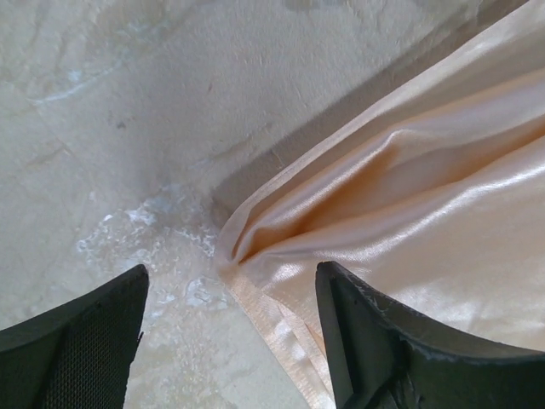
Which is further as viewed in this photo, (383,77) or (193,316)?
(193,316)

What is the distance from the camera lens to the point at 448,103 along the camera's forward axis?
0.173 m

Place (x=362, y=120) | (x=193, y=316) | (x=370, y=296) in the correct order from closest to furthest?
(x=370, y=296)
(x=362, y=120)
(x=193, y=316)

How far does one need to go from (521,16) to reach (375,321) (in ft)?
0.523

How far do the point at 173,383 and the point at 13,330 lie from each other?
0.159 m

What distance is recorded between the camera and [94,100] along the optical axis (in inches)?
6.14

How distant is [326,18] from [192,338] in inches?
6.93

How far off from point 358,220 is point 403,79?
0.068 metres

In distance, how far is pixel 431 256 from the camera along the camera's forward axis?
0.179 meters

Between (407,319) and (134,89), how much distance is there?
0.139 metres

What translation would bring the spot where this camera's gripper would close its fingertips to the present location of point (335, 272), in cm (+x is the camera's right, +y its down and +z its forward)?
(3.8, -0.1, -0.6)

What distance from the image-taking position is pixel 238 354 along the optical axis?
211mm

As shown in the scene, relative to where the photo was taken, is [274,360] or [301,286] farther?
[274,360]

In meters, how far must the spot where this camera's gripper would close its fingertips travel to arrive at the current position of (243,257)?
0.024

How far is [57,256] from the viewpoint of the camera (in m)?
0.178

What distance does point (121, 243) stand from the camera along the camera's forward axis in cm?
18.0

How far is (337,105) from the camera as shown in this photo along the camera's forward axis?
170 mm

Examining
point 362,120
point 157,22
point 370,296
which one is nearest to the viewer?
point 370,296

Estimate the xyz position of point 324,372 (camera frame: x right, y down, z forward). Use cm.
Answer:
(3.2, 10.3, 22.3)

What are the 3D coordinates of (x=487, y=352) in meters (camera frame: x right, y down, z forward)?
(0.038, 0.026, 0.066)

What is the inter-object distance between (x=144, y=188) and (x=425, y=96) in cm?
13.9

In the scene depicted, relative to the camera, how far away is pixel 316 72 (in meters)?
0.164

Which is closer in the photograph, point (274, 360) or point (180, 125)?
point (180, 125)

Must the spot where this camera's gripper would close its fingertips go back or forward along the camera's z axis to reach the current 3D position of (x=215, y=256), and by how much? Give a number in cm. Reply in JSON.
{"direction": "forward", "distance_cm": 3.8}

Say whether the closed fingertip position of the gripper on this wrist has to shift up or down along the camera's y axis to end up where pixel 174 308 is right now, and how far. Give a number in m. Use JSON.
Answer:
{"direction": "down", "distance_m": 0.030}

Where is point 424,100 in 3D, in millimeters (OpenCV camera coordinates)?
(71, -48, 174)

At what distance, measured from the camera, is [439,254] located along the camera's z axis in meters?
0.180
